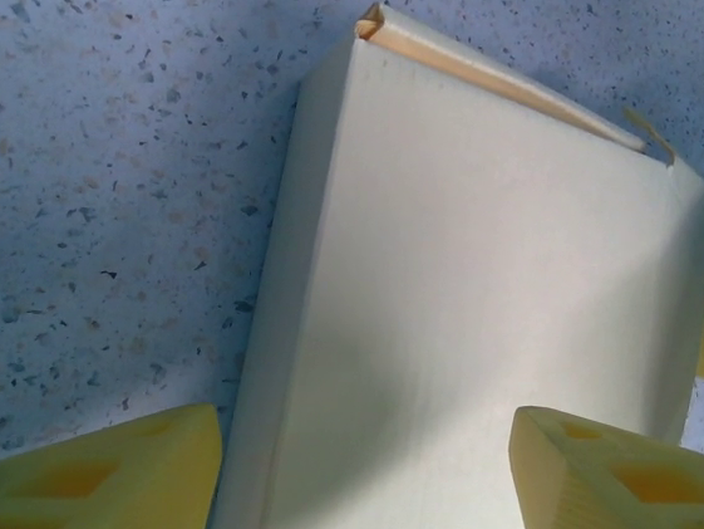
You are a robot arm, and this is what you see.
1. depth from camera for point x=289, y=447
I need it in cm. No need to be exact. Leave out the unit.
10
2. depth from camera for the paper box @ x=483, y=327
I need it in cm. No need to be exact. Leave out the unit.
12
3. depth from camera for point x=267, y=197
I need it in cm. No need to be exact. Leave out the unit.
14
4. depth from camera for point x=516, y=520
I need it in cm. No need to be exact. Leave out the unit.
12
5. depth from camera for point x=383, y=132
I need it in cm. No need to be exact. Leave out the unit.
11
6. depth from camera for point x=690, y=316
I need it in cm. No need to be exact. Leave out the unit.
16
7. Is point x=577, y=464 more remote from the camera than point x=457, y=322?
no
